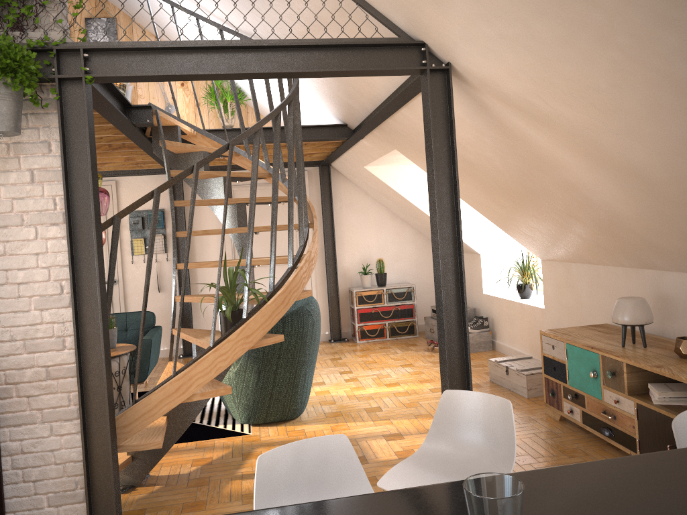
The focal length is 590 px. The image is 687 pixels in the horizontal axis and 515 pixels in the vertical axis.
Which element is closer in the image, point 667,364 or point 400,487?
point 400,487

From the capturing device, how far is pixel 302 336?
464 centimetres

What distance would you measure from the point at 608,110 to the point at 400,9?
116 cm

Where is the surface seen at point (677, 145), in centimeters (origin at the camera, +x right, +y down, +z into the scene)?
(147, -38, 262)

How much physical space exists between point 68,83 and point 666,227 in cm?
334

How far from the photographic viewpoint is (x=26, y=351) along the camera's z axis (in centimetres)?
299

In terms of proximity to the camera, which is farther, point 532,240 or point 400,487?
point 532,240

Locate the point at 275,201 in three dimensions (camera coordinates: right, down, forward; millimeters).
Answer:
(-429, -194, 3746)

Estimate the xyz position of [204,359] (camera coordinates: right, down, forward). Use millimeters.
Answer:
(-766, 702, 3287)

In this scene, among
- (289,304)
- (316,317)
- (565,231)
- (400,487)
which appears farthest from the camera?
(316,317)

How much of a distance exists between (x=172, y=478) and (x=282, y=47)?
273 centimetres

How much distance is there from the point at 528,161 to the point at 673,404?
5.33 ft

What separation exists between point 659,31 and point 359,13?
177cm

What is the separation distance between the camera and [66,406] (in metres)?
3.02

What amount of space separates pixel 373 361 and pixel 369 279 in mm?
1427

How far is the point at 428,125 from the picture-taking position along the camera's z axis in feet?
10.8

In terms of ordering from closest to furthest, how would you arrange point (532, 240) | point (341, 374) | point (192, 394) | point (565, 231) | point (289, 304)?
point (192, 394) → point (289, 304) → point (565, 231) → point (532, 240) → point (341, 374)

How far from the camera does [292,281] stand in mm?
3726

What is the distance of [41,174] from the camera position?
3002 millimetres

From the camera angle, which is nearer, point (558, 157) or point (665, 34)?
point (665, 34)

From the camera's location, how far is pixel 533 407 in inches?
184

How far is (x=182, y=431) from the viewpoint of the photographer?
370 centimetres

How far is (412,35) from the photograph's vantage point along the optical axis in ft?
10.7
